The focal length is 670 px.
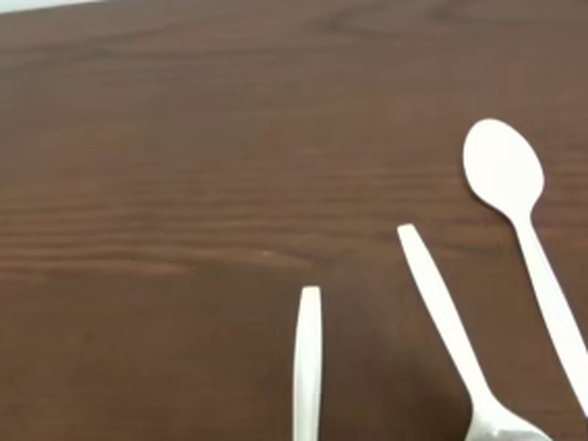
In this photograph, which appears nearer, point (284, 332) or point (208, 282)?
point (284, 332)

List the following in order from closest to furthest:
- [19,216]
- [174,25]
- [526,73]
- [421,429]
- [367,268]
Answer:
[421,429] < [367,268] < [19,216] < [526,73] < [174,25]

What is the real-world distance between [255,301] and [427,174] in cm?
12.0

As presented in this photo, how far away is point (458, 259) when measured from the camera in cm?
32.0

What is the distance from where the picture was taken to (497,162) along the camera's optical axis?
356 mm

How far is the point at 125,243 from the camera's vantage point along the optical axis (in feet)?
1.17

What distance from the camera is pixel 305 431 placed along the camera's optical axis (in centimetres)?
26.4

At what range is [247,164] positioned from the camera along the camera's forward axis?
0.39 metres

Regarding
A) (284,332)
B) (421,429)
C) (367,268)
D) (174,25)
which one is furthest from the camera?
(174,25)

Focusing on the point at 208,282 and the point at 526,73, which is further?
the point at 526,73

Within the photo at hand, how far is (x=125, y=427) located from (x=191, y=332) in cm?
5.1

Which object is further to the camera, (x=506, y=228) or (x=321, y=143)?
(x=321, y=143)

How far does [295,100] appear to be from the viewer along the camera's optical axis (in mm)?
437

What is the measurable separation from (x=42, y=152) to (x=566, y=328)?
0.33m

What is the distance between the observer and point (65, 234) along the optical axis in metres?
0.37

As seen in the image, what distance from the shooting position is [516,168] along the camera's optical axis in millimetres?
351

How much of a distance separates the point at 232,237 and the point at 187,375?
84 mm

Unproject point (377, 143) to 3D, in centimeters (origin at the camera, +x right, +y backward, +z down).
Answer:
(4.8, -39.2, -4.5)

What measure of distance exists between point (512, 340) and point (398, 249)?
69mm

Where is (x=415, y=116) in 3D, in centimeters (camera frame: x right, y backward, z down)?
(7.3, -40.6, -6.3)

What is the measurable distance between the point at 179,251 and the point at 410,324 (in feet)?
0.41

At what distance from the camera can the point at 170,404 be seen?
0.926 feet

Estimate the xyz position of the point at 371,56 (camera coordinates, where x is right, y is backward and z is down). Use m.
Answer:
(0.054, -0.464, -0.114)
